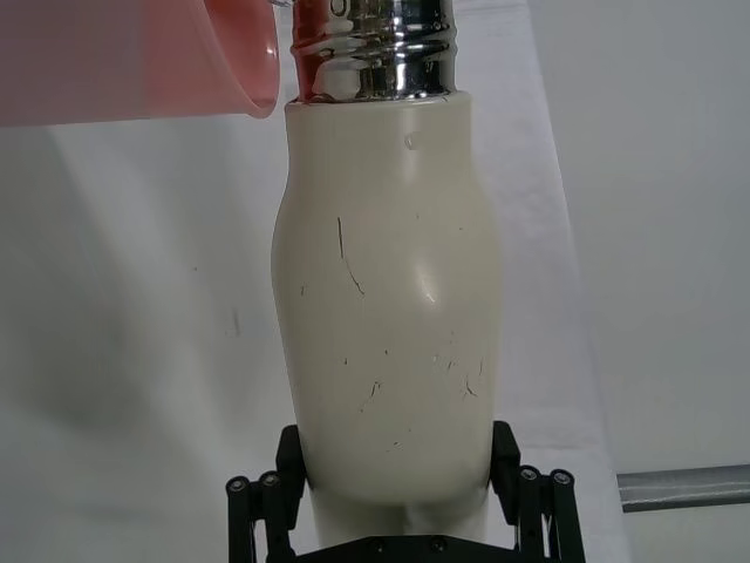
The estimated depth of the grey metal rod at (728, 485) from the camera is 66.2 cm.
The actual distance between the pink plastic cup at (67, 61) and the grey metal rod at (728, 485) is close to 86.7 cm.
